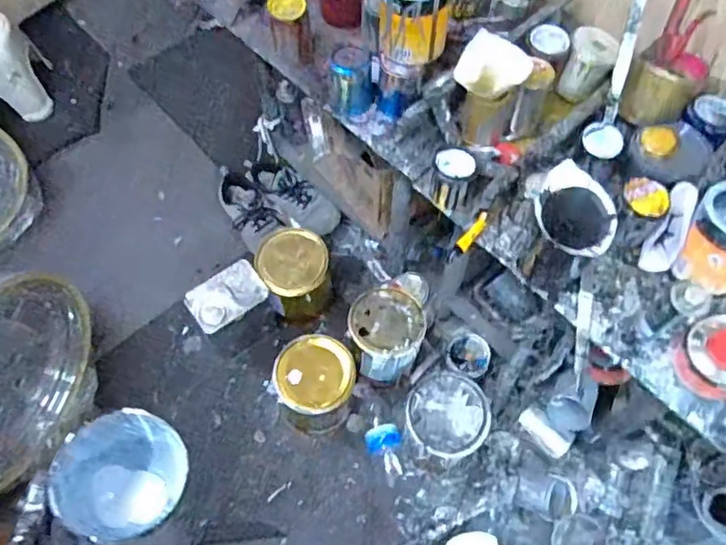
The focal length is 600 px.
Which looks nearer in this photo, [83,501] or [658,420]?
[83,501]

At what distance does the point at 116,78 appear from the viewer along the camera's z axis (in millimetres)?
1752

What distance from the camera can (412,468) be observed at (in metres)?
1.30

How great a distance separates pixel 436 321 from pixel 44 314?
0.84 metres

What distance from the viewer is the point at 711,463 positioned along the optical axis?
1072 mm

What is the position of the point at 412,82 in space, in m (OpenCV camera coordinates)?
(0.081, -0.310, 0.969)

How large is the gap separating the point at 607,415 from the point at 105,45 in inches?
66.49

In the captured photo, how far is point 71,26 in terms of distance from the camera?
181.8 centimetres

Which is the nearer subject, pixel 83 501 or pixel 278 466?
pixel 83 501

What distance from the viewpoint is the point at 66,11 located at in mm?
1860

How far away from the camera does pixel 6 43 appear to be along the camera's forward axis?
5.153 feet

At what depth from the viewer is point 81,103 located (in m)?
1.72

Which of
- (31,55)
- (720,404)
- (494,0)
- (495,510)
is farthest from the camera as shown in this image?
(31,55)

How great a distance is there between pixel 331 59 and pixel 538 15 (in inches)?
14.82

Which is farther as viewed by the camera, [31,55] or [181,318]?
[31,55]

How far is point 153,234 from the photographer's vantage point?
1.88 metres

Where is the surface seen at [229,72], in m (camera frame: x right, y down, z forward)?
(-0.380, -0.569, 1.703)

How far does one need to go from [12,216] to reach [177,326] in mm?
496

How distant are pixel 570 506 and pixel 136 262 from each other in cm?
139.6

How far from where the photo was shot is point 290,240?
130.3 centimetres

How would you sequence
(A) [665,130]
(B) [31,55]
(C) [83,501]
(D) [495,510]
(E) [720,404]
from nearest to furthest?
(C) [83,501], (E) [720,404], (A) [665,130], (D) [495,510], (B) [31,55]

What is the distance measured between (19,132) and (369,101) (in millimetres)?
1157

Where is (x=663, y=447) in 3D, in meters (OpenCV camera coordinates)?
(0.581, 0.338, 1.141)
